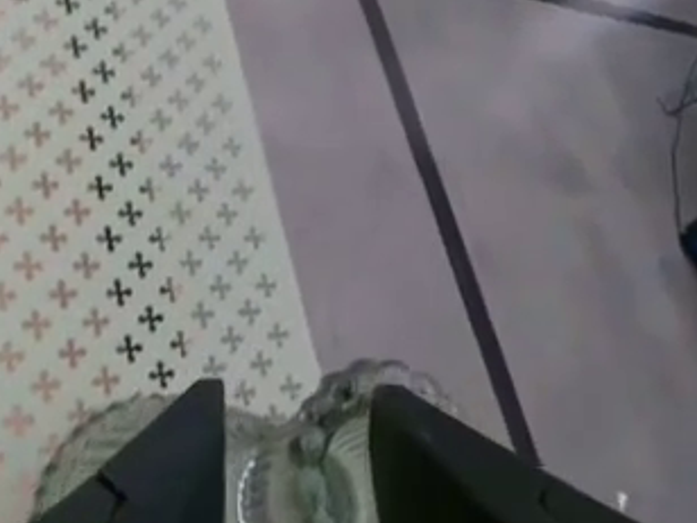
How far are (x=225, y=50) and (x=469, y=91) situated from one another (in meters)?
2.034

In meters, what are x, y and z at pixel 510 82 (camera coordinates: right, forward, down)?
(0.477, 2.354, -0.541)

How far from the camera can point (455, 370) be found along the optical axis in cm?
172.5

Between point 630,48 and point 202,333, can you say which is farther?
point 630,48

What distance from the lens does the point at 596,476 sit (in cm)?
187.9

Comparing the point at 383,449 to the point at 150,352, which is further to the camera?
the point at 150,352

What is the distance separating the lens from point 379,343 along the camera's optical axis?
1614 millimetres

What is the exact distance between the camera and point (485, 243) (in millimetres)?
1969

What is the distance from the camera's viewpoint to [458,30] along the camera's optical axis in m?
2.296

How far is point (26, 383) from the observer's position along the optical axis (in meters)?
0.166

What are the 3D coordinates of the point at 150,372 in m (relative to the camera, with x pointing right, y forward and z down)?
(-0.052, 0.187, 0.029)

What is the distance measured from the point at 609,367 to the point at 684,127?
1291 millimetres

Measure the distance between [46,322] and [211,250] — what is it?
0.181ft

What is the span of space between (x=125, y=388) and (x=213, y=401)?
0.094m

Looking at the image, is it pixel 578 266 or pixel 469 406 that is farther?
pixel 578 266

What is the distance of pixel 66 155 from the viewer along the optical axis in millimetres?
196

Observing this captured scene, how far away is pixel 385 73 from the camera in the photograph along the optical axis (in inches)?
78.71

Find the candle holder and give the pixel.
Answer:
(286,510)
